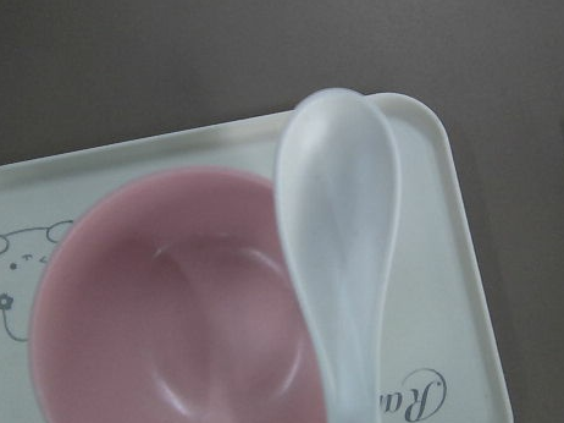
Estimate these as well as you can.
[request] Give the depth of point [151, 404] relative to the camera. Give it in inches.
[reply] 10.5
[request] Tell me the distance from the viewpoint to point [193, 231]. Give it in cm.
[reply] 27.2
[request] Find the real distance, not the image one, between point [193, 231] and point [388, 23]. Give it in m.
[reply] 0.176
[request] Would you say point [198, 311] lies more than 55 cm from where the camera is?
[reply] No.
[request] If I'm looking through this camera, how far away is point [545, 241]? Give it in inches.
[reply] 12.5
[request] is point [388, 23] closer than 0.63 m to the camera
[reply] Yes.
